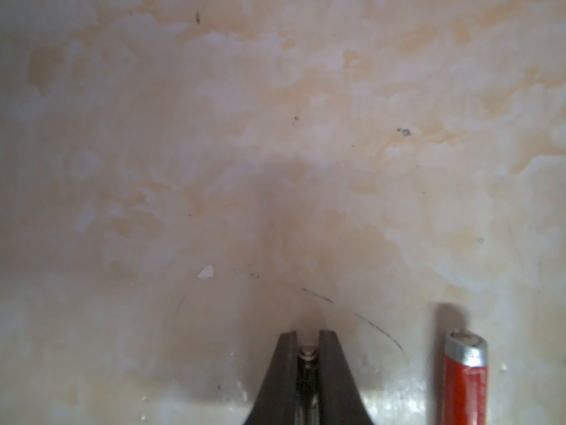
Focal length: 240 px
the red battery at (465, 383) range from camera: 81 millimeters.
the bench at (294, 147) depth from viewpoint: 100 millimeters.
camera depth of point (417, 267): 93 millimeters.
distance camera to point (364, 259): 96 millimeters.
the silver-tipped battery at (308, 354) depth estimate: 92 millimeters.
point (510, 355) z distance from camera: 89 millimeters.
